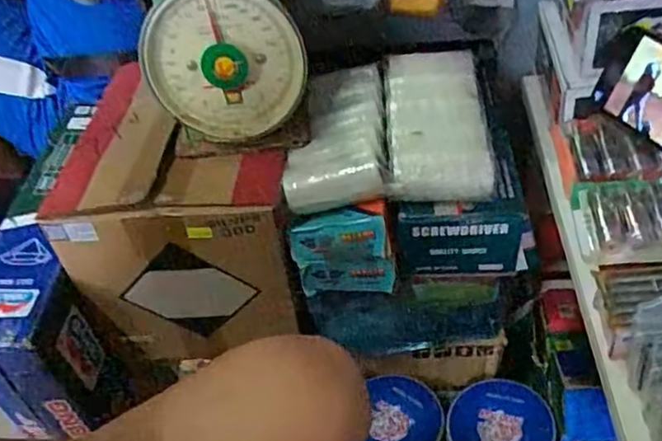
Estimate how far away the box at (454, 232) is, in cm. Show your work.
Endpoints: (394, 238), (532, 236)
Actual span ≈ 13.2 cm
Span in the image = √((532 - 394)² + (238 - 236)²) = 138 px
Focal length ≈ 630 px
Distance from the camera = focal length · actual span / span in the image = 630 · 13.2 / 138 = 60.3 cm
